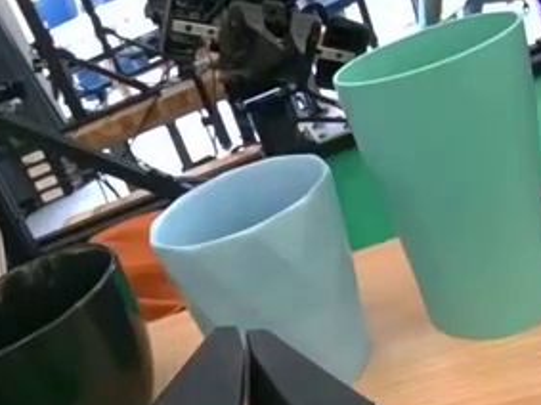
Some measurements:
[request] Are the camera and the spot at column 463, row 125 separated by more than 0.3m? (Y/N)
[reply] N
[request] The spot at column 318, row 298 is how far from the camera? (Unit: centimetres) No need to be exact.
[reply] 27cm
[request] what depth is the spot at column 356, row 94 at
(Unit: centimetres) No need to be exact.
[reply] 26cm
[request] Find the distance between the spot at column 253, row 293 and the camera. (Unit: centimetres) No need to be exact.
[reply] 26cm
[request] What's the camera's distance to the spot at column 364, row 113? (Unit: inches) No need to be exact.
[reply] 10in
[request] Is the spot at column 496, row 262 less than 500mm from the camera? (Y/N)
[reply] Y
